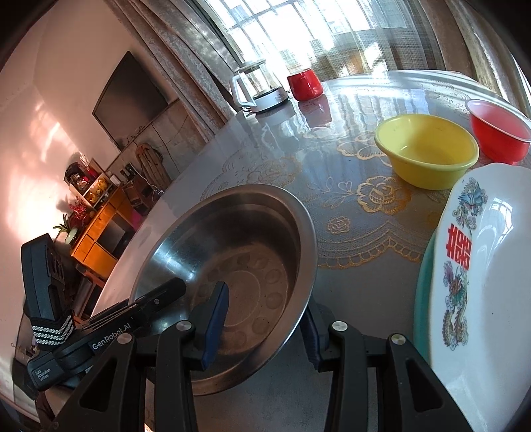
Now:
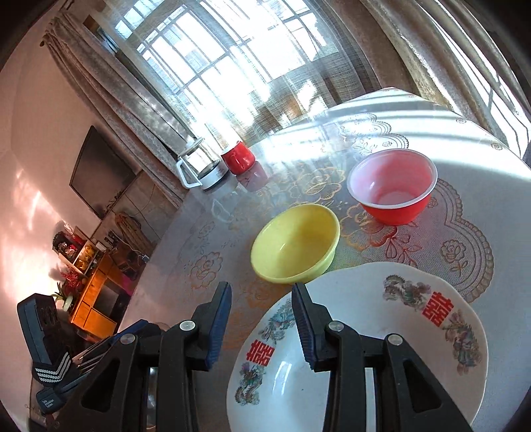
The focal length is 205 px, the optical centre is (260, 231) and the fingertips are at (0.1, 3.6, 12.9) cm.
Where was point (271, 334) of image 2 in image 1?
[465, 218]
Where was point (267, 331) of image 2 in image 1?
[460, 213]
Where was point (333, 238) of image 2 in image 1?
[472, 148]
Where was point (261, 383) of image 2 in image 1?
[466, 300]
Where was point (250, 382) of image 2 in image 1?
[457, 300]
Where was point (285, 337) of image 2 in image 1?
[477, 227]
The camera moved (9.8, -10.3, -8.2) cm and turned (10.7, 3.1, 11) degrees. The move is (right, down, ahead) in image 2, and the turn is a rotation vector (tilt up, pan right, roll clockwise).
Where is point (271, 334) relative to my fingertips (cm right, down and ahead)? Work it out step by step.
Match in image 1: (465, 218)
Lens distortion: too large to triangulate
Estimated depth ≈ 16.1 cm
Right of the camera ≈ 1.0 cm
Down from the camera ≈ 8.8 cm
From the fingertips = (right, down, depth) - fingertips = (1.0, 8.8, 16.1) - (0.1, 3.6, 12.9) = (0.9, 5.2, 3.2) cm
Between the fingers? no
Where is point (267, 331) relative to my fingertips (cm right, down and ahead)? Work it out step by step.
Match in image 1: (460, 213)
Lens distortion: too large to triangulate
Estimated depth ≈ 16.3 cm
Right of the camera ≈ 0.6 cm
Down from the camera ≈ 8.6 cm
From the fingertips = (right, down, depth) - fingertips = (0.6, 8.6, 16.3) - (0.1, 3.6, 12.9) = (0.5, 5.0, 3.4) cm
Between the fingers? no
